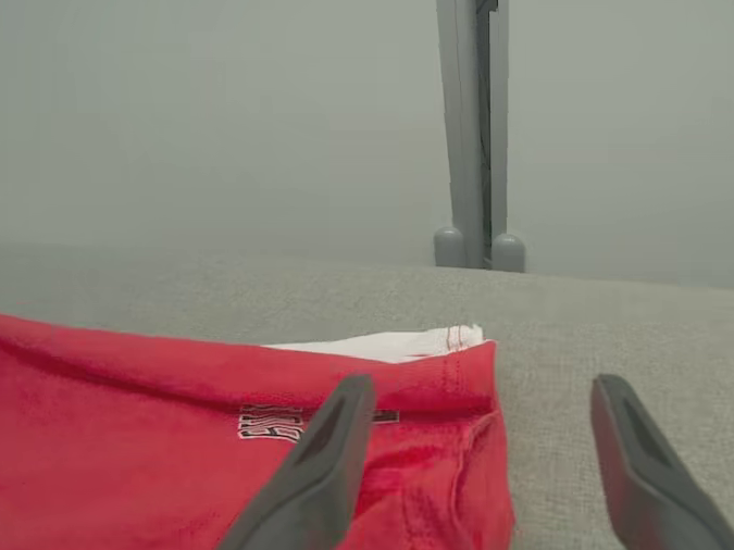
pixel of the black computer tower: Black computer tower not found
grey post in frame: Yes
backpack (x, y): Not in the image
